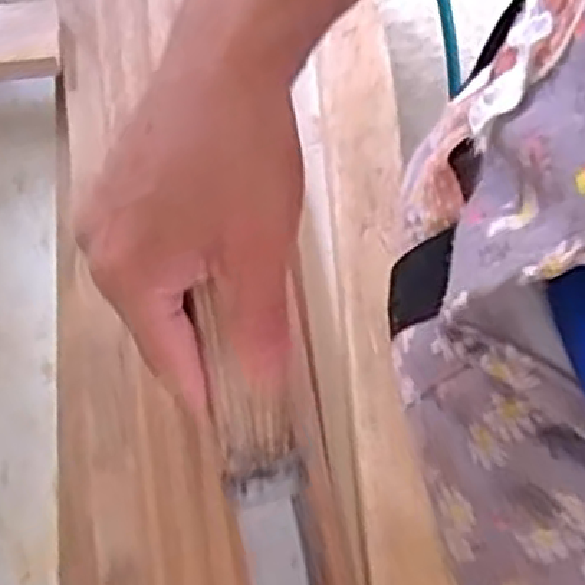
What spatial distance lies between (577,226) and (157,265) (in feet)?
0.458

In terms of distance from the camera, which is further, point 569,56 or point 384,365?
point 384,365

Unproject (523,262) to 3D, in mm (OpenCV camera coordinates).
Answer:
(55, -7, 223)

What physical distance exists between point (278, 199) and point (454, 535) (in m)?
0.153

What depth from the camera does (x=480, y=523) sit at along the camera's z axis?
0.343m

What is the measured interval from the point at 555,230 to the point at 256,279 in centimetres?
11.5

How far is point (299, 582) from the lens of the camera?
34.4cm

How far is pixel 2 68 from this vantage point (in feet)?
1.568

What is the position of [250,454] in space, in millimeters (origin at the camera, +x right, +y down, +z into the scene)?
(-15, 57, 329)

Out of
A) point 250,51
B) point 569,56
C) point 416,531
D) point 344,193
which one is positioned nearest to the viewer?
point 569,56

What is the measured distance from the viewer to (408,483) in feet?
1.302

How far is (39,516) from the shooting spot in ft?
1.366

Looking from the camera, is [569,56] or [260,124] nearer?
[569,56]

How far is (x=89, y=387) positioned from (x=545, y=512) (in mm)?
204

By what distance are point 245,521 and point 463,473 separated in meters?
0.084

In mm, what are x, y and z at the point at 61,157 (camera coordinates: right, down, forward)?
(-124, -73, 494)

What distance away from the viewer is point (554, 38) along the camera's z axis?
23.7 cm

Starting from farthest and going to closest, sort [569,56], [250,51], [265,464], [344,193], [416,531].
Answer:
[344,193] → [416,531] → [265,464] → [250,51] → [569,56]

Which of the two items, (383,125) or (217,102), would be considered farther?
(383,125)

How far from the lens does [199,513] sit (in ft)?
1.236

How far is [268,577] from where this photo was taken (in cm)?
34.1

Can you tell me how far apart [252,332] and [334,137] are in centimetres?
19.3

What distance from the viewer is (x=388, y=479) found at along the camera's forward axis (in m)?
0.399
